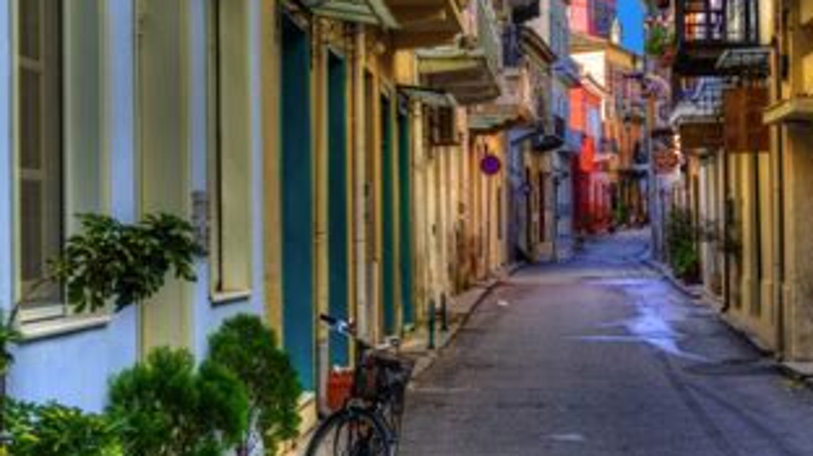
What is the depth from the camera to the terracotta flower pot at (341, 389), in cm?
992.2
